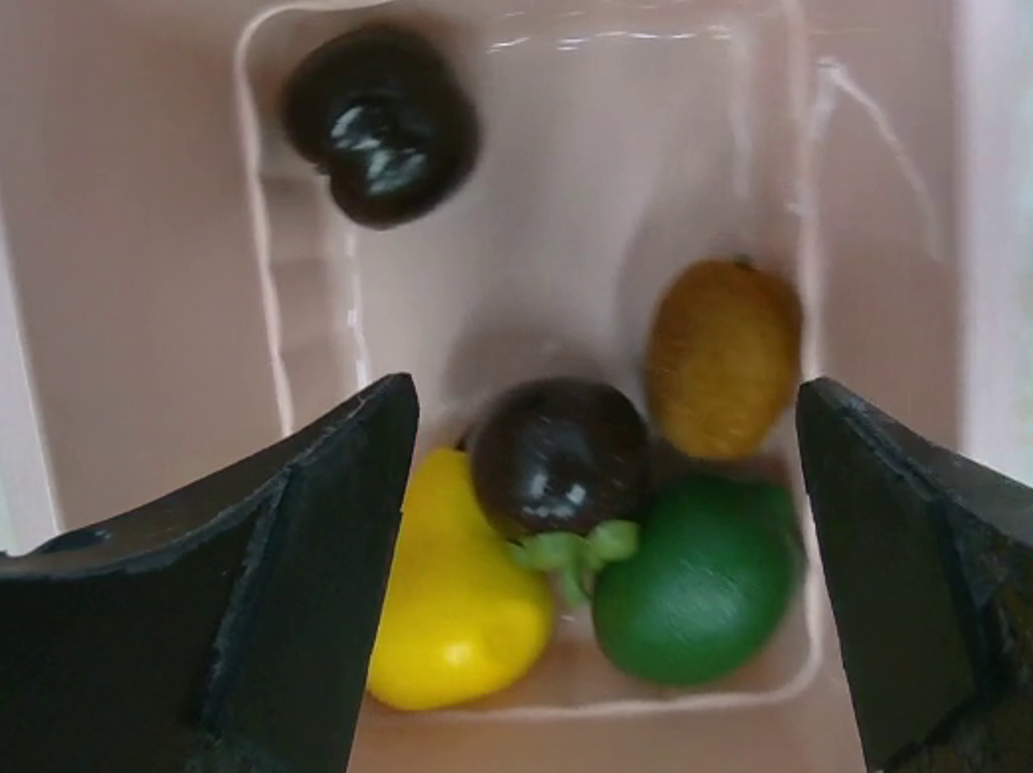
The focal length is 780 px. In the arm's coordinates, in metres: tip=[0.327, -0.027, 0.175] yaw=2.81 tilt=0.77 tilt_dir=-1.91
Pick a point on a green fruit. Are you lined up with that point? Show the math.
Green fruit: at (687, 609)
Spot straight below the gripper: (612, 309)
Gap right in the picture ≈ 0.025 m
Gap up in the picture ≈ -0.094 m
Picture right, in the arm's axes = (cos(yaw), sin(yaw)) = (cos(2.81), sin(2.81)) = (-0.946, 0.326)
Picture up, in the arm's axes = (-sin(yaw), cos(yaw)) = (-0.326, -0.946)
Move = gap right × picture right + gap up × picture up = 0.025 × (-0.946, 0.326) + (-0.094) × (-0.326, -0.946) = (0.007, 0.097) m
Target = tip + move = (0.327, -0.027) + (0.007, 0.097) = (0.334, 0.070) m
Distance to move = √(0.007² + 0.097²) = 0.097 m
Lined up (within 0.02 m)? 0.097 ≥ 0.02, so no
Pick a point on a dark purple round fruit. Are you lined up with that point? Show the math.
Dark purple round fruit: at (376, 109)
Spot straight below the gripper: (612, 309)
Gap right in the picture ≈ -0.073 m
Gap up in the picture ≈ 0.070 m
Picture right, in the arm's axes = (cos(yaw), sin(yaw)) = (cos(2.81), sin(2.81)) = (-0.946, 0.326)
Picture up, in the arm's axes = (-sin(yaw), cos(yaw)) = (-0.326, -0.946)
Move = gap right × picture right + gap up × picture up = -0.073 × (-0.946, 0.326) + 0.070 × (-0.326, -0.946) = (0.046, -0.090) m
Target = tip + move = (0.327, -0.027) + (0.046, -0.090) = (0.373, -0.117) m
Distance to move = √(0.046² + (-0.090)²) = 0.101 m
Lined up (within 0.02 m)? 0.101 ≥ 0.02, so no
